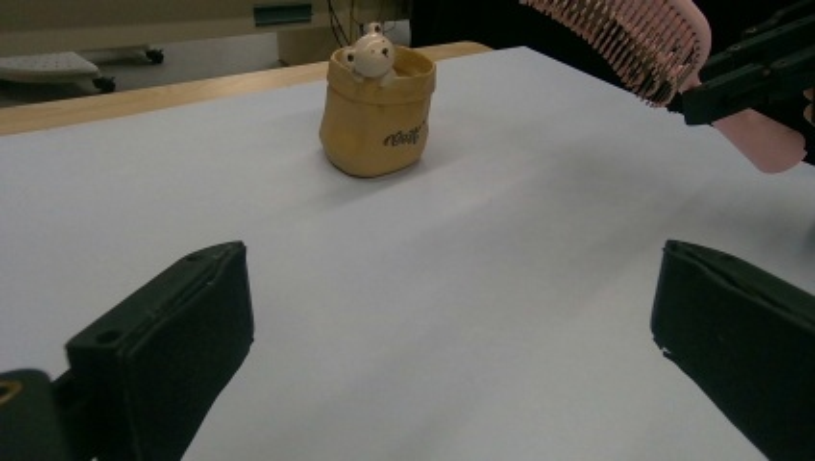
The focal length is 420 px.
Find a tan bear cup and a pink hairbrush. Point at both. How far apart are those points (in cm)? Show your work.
Tan bear cup: pixel (377, 108), depth ≈ 28.3 cm
Pink hairbrush: pixel (646, 33), depth ≈ 23.2 cm
Difference in the image plane ≈ 15.7 cm
Depth difference = 28.3 − 23.2 = 5.1 cm
Total distance = √(difference in the image plane² + depth difference²) = √(15.7² + 5.1²) = 16.5 cm
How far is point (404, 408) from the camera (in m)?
0.19
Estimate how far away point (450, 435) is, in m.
0.18
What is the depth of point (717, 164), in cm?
41.8
